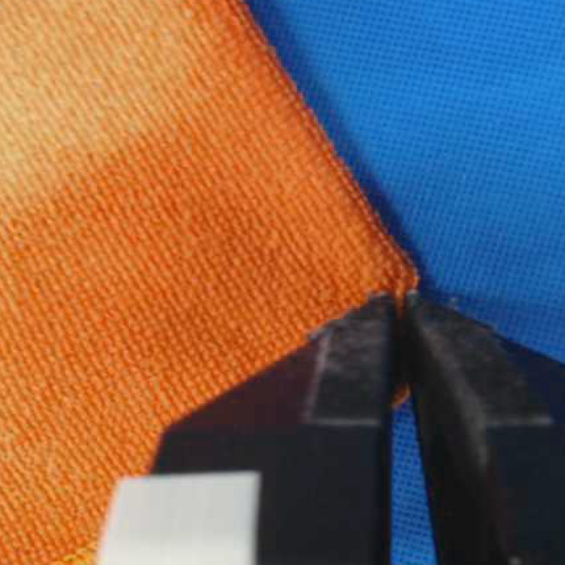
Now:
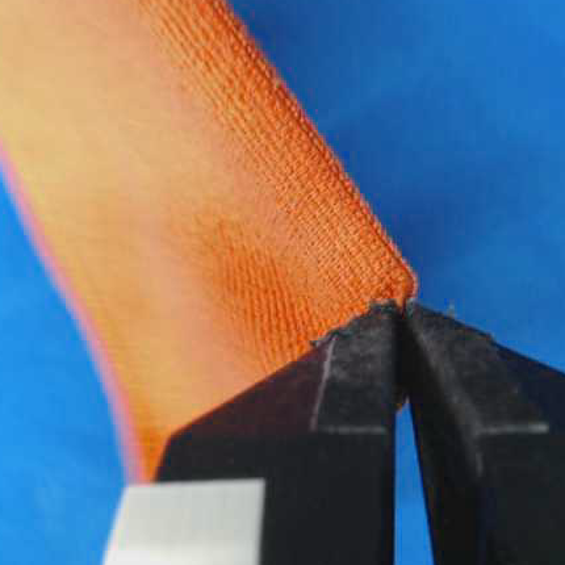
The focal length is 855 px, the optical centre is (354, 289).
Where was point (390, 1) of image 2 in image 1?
out of view
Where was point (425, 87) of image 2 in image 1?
out of view
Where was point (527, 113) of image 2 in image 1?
out of view
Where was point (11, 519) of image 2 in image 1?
out of view
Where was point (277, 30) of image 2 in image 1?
out of view
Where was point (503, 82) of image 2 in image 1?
out of view
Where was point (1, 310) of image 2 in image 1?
out of view
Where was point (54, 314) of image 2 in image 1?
out of view
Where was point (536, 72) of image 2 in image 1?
out of view
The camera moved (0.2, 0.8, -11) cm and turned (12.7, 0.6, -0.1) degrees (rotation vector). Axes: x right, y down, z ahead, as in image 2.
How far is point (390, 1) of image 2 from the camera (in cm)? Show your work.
Same point in image 1: out of view, so can't triangulate
Depth ≈ 31.1 cm
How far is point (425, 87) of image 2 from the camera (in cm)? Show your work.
Same point in image 1: out of view, so can't triangulate
Depth ≈ 30.4 cm
